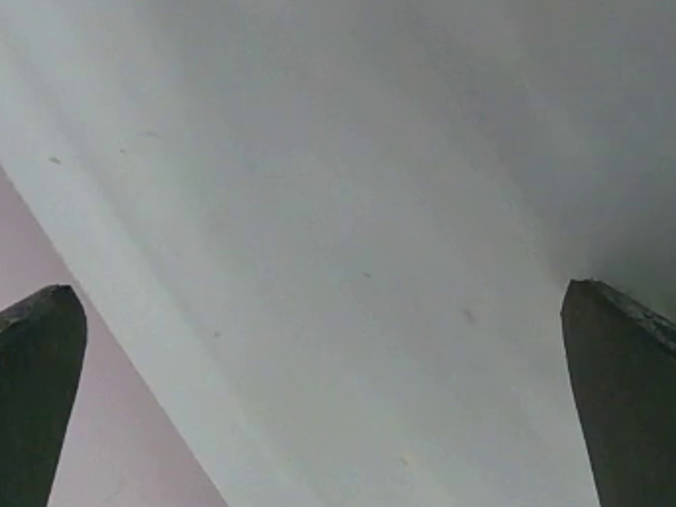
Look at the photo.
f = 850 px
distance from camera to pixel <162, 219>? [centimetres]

29.9

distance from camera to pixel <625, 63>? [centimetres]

11.8

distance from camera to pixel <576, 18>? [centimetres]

12.0

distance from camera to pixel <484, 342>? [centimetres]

18.7

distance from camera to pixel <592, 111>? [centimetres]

12.7

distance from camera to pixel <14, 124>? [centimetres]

38.0

